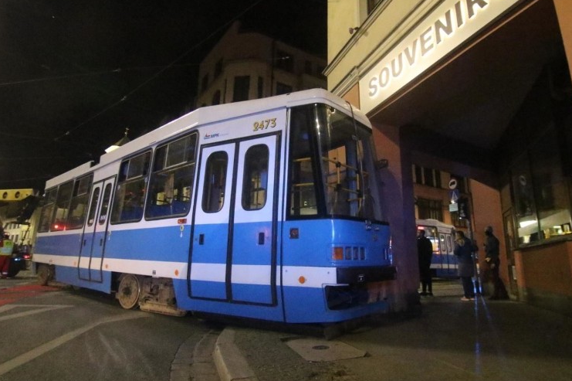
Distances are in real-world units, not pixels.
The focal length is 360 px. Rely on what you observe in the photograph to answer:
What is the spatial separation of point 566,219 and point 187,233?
6.31 meters

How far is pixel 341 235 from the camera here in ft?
14.5

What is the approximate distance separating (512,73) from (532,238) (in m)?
3.79

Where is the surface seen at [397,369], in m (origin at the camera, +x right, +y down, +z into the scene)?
(1.09, 1.73, 3.51)

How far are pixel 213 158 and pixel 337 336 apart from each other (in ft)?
10.3

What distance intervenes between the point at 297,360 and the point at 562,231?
536 cm

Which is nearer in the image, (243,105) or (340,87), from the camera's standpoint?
(243,105)

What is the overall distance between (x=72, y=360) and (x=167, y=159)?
3390 mm

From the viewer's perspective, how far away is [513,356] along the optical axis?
150 inches

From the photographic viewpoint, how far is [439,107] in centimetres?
690

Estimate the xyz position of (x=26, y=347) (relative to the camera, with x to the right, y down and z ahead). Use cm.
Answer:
(-331, 200, 479)

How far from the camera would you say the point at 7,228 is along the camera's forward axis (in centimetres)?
5092

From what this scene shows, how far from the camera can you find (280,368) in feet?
11.6

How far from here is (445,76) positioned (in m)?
5.62

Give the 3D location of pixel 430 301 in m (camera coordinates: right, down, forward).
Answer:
(3.54, 2.70, 8.77)

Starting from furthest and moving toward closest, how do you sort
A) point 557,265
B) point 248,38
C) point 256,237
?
point 248,38 → point 557,265 → point 256,237

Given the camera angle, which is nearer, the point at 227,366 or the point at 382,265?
the point at 227,366

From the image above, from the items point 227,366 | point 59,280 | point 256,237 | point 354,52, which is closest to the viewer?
point 227,366

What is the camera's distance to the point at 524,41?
4.65 meters

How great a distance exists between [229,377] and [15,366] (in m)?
2.56

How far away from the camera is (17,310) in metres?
7.34

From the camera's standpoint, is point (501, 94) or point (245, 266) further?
point (501, 94)

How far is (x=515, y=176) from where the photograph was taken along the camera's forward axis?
8646 mm
